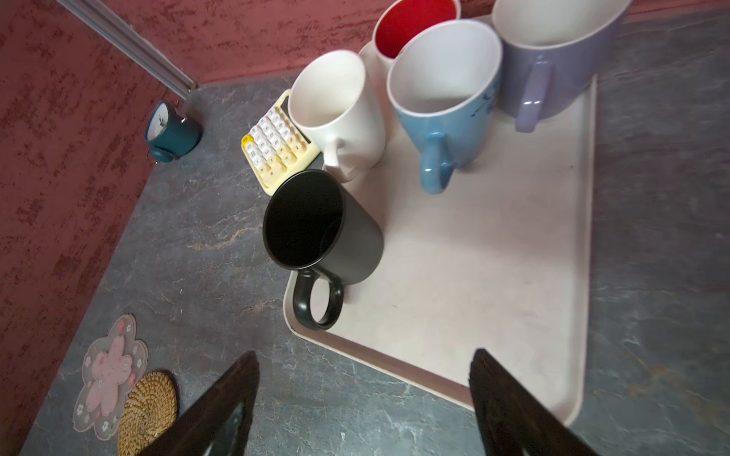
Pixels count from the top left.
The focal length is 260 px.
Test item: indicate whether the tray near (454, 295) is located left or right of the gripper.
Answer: right
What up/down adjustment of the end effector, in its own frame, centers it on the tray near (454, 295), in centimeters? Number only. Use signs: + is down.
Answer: 7.5
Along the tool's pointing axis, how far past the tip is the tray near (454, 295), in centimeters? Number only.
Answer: 11.9
